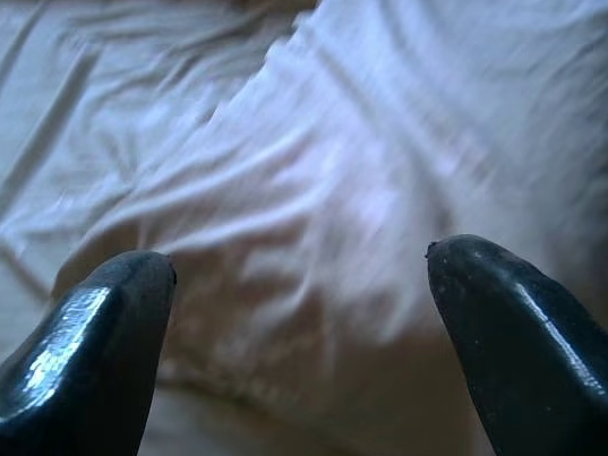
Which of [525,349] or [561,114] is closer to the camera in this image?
[525,349]

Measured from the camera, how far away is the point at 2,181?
562 millimetres

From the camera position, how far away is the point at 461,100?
1.133ft

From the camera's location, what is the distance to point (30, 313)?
0.422 meters

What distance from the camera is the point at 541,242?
23.8cm

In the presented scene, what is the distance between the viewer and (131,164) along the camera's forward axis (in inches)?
21.47

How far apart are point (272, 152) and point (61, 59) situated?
58.0 centimetres

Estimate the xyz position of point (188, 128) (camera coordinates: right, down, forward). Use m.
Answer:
(-0.147, -0.126, 0.581)

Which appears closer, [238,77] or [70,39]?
[238,77]

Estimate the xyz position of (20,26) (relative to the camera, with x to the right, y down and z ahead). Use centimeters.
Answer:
(-52.7, -37.5, 85.2)

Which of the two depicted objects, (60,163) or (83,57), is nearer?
(60,163)

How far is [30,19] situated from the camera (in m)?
0.863

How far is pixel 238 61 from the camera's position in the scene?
0.672 meters

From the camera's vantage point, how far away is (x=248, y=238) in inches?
11.88

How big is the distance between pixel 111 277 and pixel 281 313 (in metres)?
0.205

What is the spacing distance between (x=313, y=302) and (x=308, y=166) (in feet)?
0.369

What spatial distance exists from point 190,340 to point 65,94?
1.706 feet

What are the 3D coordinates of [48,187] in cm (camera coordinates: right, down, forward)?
(-30.5, -4.8, 54.1)

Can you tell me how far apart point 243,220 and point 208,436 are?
16.0 cm

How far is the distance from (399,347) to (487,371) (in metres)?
0.157

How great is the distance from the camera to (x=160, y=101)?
0.636 metres

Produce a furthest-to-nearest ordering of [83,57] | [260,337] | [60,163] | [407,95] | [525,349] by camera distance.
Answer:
[83,57], [60,163], [407,95], [260,337], [525,349]

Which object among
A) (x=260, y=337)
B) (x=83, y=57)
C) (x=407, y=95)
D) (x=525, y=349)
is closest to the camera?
(x=525, y=349)
